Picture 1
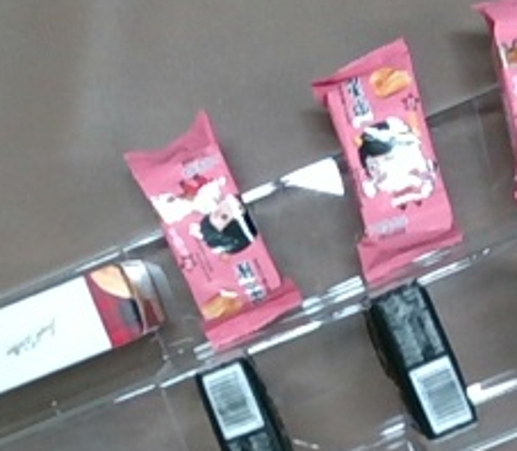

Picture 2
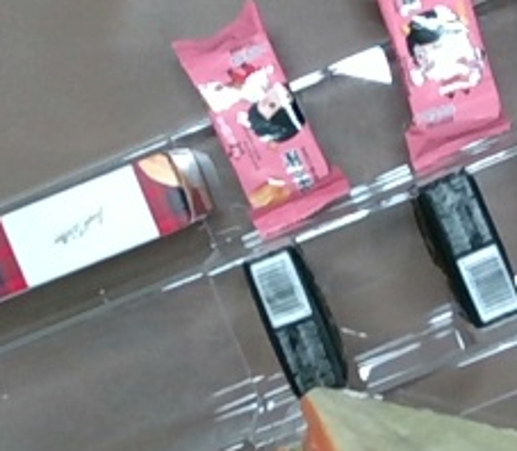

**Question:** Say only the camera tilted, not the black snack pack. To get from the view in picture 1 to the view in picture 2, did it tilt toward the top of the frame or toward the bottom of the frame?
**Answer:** toward the bottom of the frame

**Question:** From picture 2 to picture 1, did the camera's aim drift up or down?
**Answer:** up

